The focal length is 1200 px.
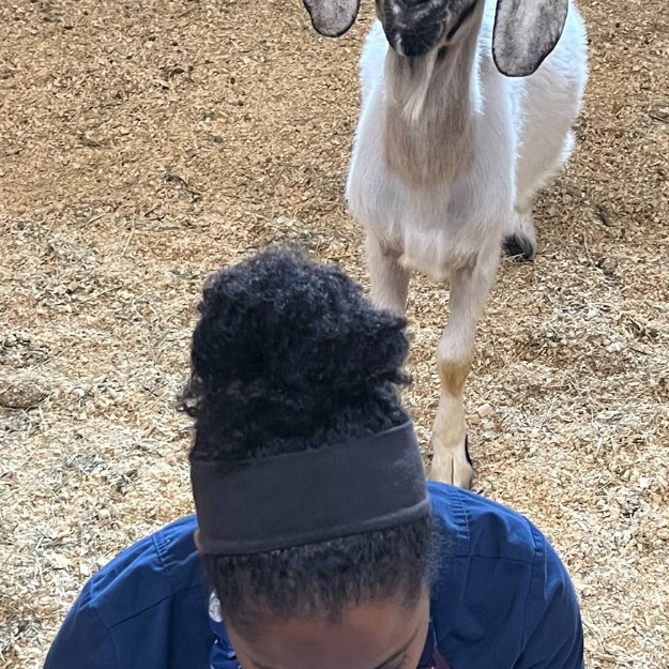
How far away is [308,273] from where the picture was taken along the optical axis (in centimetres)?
117

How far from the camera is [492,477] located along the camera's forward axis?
2.82 meters

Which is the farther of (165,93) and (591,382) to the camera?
(165,93)

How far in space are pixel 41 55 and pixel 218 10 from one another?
676 mm

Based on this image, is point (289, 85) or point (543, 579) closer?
point (543, 579)

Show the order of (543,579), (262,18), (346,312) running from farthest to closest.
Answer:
(262,18), (543,579), (346,312)

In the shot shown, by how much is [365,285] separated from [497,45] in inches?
45.2

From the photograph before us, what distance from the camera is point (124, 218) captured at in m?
3.60

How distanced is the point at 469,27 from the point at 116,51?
84.6 inches

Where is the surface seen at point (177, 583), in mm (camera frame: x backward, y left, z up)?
(-1310, 172, -273)

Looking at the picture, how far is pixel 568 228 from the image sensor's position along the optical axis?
3600mm

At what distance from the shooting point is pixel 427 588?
1.23 m

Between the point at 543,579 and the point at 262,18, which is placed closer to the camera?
the point at 543,579

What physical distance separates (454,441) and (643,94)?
185 centimetres

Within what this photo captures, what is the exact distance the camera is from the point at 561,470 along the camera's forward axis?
9.23 ft

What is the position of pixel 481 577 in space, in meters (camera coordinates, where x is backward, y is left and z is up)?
(-1.35, -0.17, -0.28)

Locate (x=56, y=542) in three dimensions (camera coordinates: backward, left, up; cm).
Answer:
(-262, 61, -45)

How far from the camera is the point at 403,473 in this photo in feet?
3.79

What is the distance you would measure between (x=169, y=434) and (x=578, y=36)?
1.58 m

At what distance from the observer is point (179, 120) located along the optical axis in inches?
157

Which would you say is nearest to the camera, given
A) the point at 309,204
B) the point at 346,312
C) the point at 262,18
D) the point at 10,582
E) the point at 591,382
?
the point at 346,312

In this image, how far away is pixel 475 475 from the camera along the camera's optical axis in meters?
2.83

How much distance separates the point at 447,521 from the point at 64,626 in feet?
1.46
